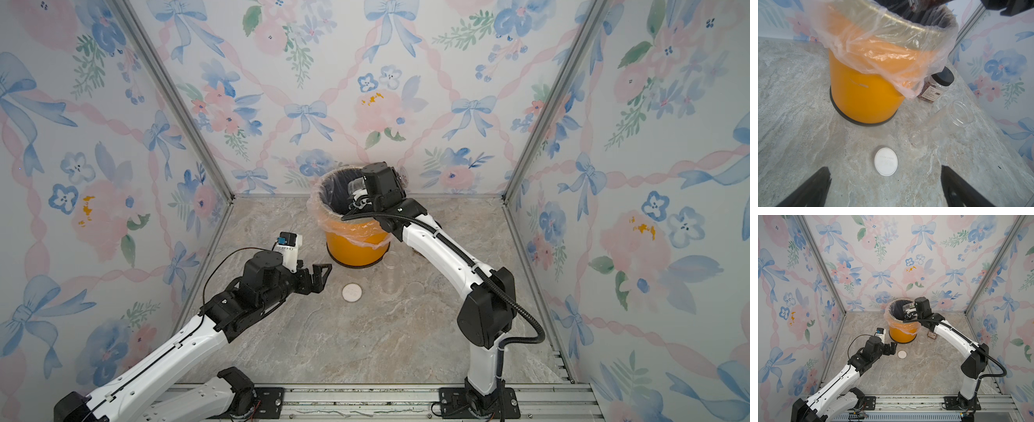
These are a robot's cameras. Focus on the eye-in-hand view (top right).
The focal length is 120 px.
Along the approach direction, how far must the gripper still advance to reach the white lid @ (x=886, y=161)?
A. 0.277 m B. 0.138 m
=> B.
